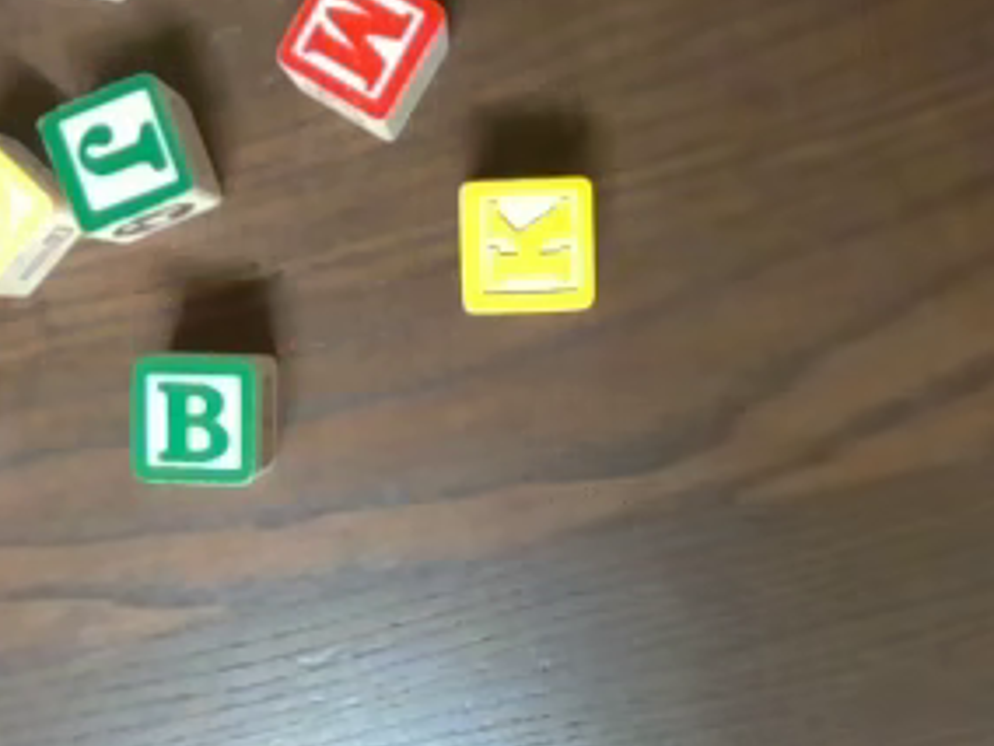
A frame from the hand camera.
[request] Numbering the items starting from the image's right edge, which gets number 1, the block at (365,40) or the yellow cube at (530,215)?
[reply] The yellow cube.
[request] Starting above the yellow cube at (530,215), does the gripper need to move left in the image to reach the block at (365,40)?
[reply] Yes.
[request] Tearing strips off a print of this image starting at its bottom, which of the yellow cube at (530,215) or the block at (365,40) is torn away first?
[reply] The yellow cube.
